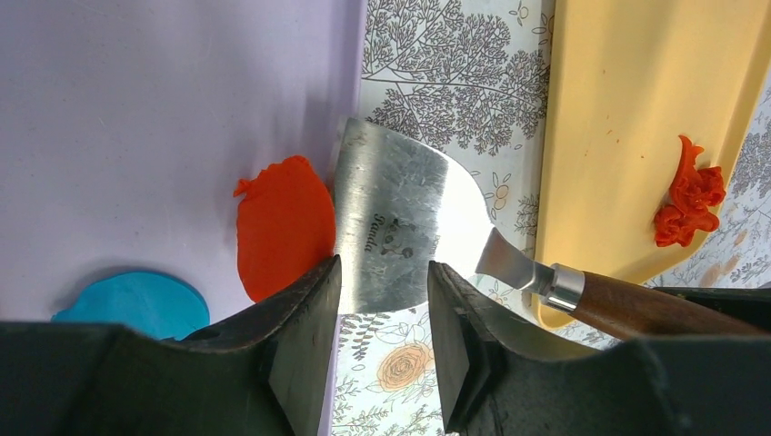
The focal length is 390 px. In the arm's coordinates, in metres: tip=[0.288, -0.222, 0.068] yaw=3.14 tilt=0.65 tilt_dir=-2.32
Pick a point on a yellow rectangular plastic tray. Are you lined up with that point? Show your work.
Yellow rectangular plastic tray: at (659, 61)
Where the gripper would land, going straight down: (364, 253)
Gap right in the image ~ 0.231 m
Gap up in the image ~ 0.071 m
Image right, in the arm's axes = (cos(yaw), sin(yaw)) = (cos(3.14), sin(3.14)) = (-1.000, 0.002)
Image up, in the arm's axes = (-sin(yaw), cos(yaw)) = (-0.002, -1.000)
Move = gap right * image right + gap up * image up = 0.231 * (-1.000, 0.002) + 0.071 * (-0.002, -1.000) = (-0.231, -0.071) m
Target = tip + move = (0.288, -0.222) + (-0.231, -0.071) = (0.057, -0.293) m
Length of the move = sqrt((-0.231)**2 + (-0.071)**2) = 0.242 m
Lined up (within 0.02 m)? 0.242 >= 0.02, so no
